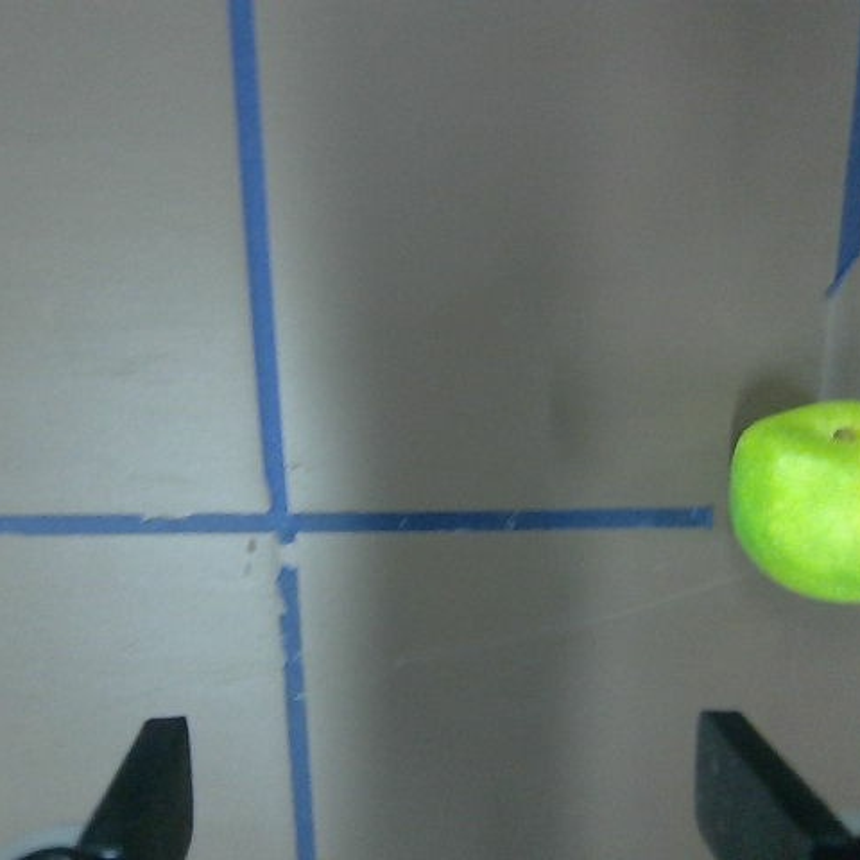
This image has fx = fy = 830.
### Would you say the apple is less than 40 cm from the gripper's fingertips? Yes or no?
Yes

